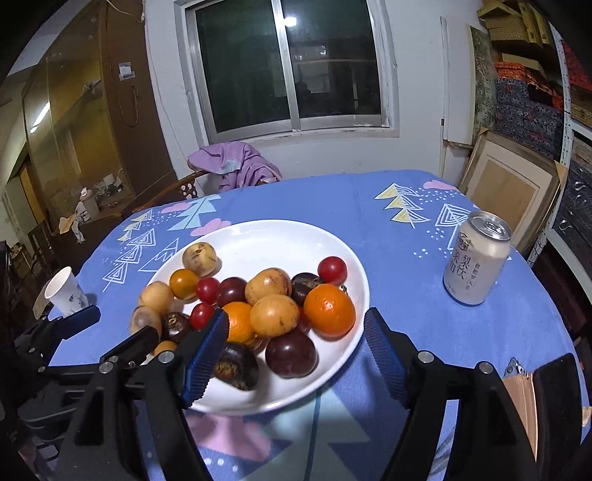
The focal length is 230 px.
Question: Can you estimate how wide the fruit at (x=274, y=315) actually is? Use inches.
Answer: Just about 1.5 inches.

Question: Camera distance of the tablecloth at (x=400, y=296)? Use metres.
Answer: The tablecloth at (x=400, y=296) sits about 0.230 metres away.

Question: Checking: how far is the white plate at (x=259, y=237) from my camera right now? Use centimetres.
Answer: 31.5 centimetres, roughly.

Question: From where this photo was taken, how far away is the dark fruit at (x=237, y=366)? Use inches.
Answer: 5.8 inches, roughly.

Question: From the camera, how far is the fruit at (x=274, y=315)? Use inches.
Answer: The depth is 6.2 inches.

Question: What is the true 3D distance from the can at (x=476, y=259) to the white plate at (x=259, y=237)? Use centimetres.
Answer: I'd say 26.8 centimetres.

